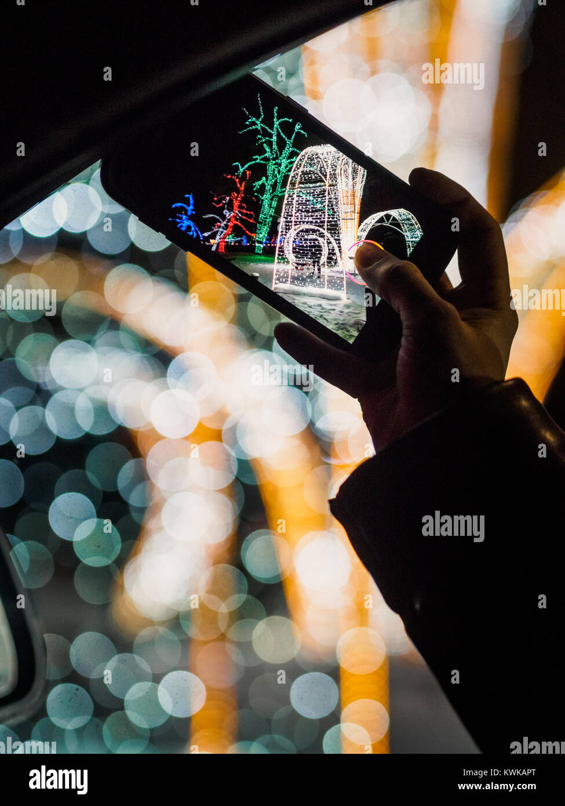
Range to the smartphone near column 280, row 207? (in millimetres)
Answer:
~228 millimetres
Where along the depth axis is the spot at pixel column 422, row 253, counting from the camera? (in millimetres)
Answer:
~223 millimetres
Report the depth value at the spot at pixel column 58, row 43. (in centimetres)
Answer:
~16.7 centimetres
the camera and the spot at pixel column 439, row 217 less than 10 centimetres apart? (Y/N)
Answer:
N
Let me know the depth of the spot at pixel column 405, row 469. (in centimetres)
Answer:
~17.6 centimetres
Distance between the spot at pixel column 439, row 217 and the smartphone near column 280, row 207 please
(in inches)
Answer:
~2.8 inches
